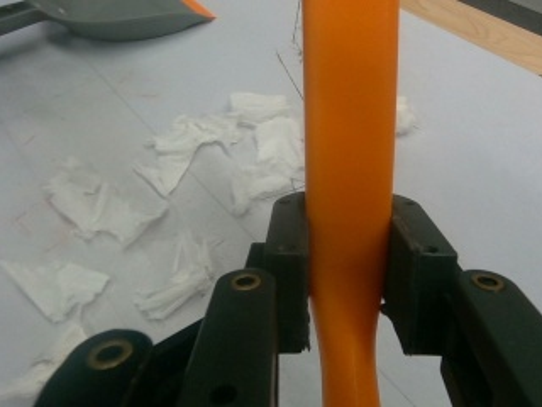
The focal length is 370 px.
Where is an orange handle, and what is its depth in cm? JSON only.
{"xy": [349, 26], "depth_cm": 8.0}
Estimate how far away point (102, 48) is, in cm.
37.7
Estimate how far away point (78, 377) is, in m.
0.052
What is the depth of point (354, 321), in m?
0.095
